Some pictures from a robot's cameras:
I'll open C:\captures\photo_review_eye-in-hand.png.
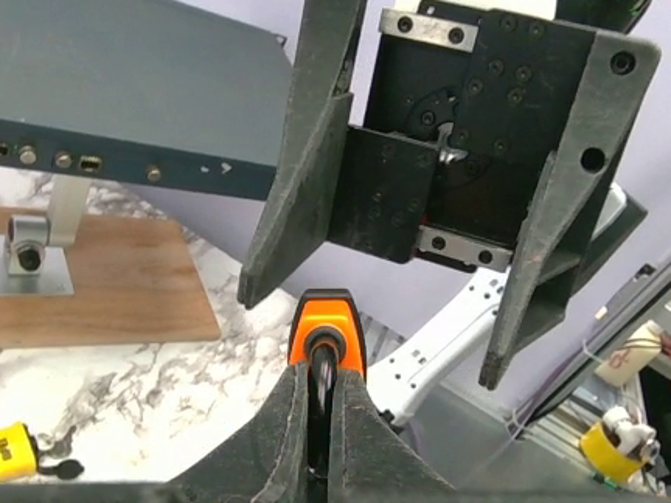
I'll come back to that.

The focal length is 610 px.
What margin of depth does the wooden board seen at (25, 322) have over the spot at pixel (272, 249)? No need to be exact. 0.48 meters.
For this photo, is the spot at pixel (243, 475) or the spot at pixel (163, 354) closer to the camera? The spot at pixel (243, 475).
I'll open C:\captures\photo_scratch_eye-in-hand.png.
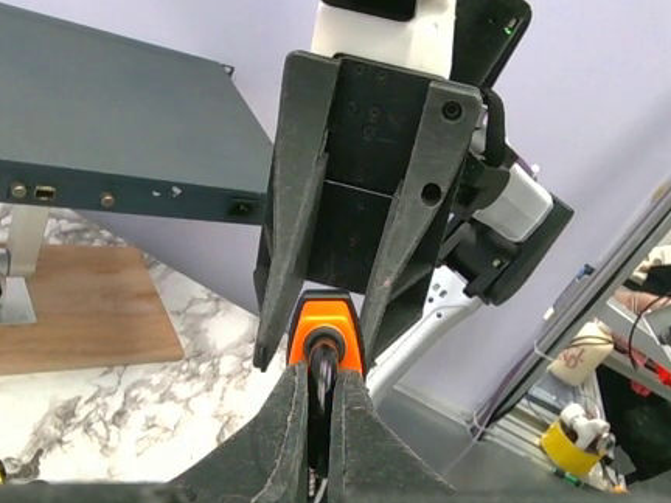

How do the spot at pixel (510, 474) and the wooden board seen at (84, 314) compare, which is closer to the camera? The wooden board seen at (84, 314).
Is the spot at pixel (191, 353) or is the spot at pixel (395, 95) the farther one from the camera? The spot at pixel (191, 353).
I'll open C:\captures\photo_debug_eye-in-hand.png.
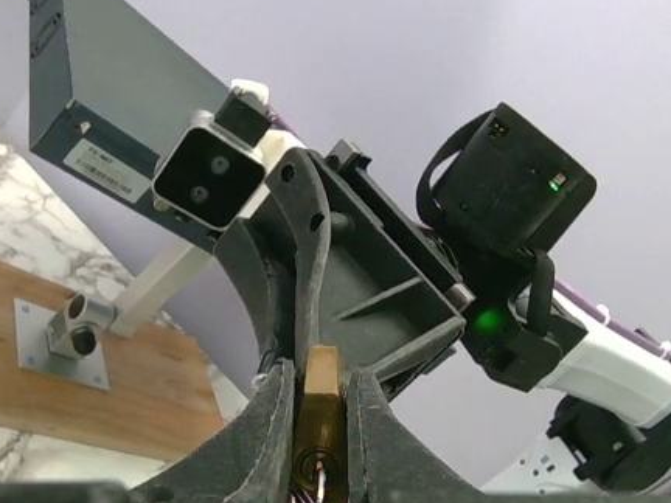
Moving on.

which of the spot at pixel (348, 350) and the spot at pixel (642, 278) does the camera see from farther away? The spot at pixel (642, 278).
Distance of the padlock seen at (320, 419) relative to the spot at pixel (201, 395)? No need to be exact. 0.69 meters.
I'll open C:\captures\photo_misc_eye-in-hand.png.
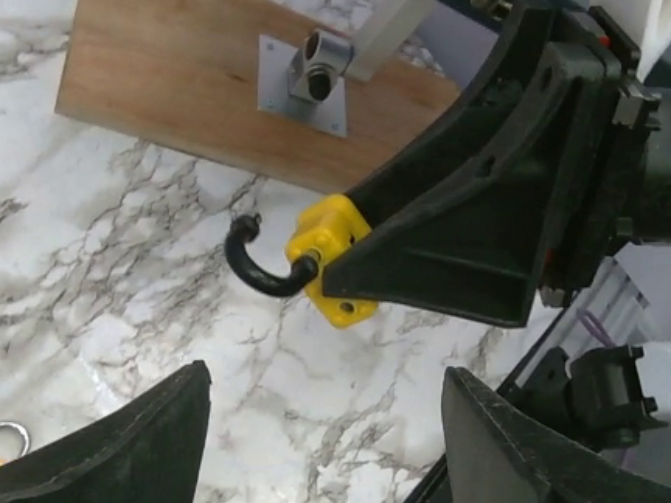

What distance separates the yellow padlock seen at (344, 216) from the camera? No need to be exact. 0.26 meters.
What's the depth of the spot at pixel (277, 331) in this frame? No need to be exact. 0.53 meters.
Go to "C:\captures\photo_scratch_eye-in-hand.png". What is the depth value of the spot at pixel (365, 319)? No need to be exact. 0.22 meters.
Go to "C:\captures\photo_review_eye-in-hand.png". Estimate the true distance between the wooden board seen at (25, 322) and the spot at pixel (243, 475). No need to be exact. 0.68 meters.
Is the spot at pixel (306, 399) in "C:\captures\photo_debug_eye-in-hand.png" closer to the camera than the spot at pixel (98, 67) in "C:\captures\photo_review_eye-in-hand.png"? Yes.
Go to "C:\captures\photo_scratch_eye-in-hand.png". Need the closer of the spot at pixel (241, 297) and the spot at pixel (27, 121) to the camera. The spot at pixel (27, 121).
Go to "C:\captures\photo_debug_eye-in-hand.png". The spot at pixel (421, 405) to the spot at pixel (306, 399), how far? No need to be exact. 0.79 meters.
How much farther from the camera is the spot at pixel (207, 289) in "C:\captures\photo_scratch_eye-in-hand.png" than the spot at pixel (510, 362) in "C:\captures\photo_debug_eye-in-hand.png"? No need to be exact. 0.62 meters.
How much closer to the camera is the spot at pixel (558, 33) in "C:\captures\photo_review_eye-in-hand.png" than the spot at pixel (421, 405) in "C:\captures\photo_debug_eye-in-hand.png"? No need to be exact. 0.67 meters.
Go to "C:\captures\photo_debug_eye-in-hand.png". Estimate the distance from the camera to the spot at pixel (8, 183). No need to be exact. 0.83 meters.
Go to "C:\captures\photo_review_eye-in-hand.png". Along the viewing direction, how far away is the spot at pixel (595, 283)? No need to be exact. 0.81 meters.
